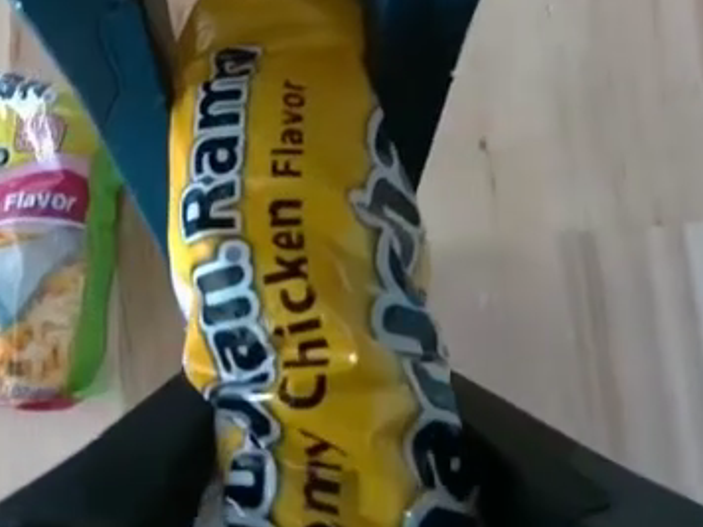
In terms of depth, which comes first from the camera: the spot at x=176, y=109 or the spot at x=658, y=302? the spot at x=176, y=109
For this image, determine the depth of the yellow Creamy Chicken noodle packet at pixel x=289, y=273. roughly 0.074 meters
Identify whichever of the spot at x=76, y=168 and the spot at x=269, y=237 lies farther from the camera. the spot at x=76, y=168
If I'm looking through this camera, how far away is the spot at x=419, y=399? roughly 0.073 meters
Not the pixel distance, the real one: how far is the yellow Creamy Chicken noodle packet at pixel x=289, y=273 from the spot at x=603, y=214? roughly 0.132 meters
